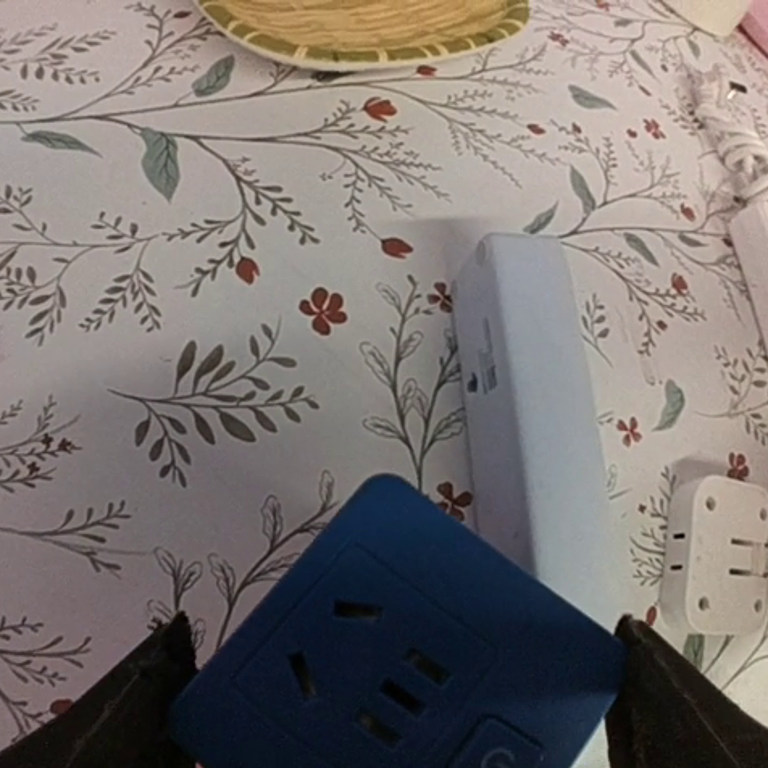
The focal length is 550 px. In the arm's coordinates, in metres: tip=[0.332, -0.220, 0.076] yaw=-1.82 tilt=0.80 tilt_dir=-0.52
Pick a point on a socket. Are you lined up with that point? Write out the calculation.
Socket: at (405, 652)
Going straight down, the gripper lands at: (400, 658)
Offset right in the image ≈ -0.005 m
Offset up in the image ≈ 0.005 m
Image right, in the arm's axes = (cos(yaw), sin(yaw)) = (cos(-1.82), sin(-1.82)) = (-0.247, -0.969)
Image up, in the arm's axes = (-sin(yaw), cos(yaw)) = (0.969, -0.247)
Move = offset right × image right + offset up × image up = -0.005 × (-0.247, -0.969) + 0.005 × (0.969, -0.247) = (0.006, 0.004) m
New position = tip + move = (0.332, -0.220) + (0.006, 0.004) = (0.338, -0.216) m
Length of the move = √(0.006² + 0.004²) = 0.007 m
Lined up (within 0.02 m)? 0.007 < 0.02, so yes
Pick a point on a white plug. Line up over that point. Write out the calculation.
White plug: at (720, 517)
Going straight down, the gripper lands at: (400, 658)
Offset right in the image ≈ 0.150 m
Offset up in the image ≈ 0.029 m
Image right, in the arm's axes = (cos(yaw), sin(yaw)) = (cos(-1.82), sin(-1.82)) = (-0.247, -0.969)
Image up, in the arm's axes = (-sin(yaw), cos(yaw)) = (0.969, -0.247)
Move = offset right × image right + offset up × image up = 0.150 × (-0.247, -0.969) + 0.029 × (0.969, -0.247) = (-0.009, -0.153) m
New position = tip + move = (0.332, -0.220) + (-0.009, -0.153) = (0.323, -0.373) m
Length of the move = √((-0.009)² + (-0.153)²) = 0.153 m
Lined up to begin with (within 0.02 m)? 0.153 ≥ 0.02, so no
